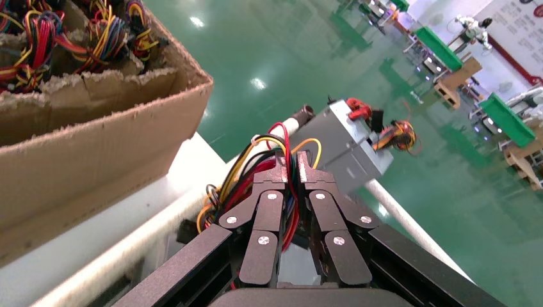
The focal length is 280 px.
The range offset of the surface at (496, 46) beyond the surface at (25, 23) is 4463mm.
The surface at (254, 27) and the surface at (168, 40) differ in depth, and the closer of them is the surface at (168, 40).
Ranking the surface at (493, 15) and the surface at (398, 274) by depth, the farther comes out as the surface at (493, 15).
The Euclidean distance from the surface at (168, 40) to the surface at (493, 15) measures 6156mm.
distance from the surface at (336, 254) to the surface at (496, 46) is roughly 6374mm
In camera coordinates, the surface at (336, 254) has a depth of 82mm.
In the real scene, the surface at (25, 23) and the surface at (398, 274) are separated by 442mm, point to point.
